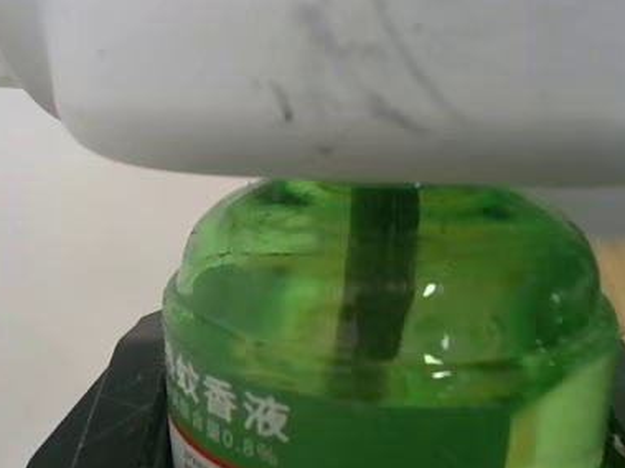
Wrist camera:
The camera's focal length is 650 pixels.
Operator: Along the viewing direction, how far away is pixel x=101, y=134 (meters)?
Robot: Looks like 0.051 meters.
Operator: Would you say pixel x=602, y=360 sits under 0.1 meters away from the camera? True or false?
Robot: True
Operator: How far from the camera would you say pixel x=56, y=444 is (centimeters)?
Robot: It's roughly 6.2 centimeters from the lens.
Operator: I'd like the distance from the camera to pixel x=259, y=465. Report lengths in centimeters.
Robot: Approximately 5.6 centimeters.
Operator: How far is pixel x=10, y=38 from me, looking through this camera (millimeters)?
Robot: 51 millimeters, roughly.
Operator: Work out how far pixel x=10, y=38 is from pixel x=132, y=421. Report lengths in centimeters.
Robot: They're about 3.7 centimeters apart.
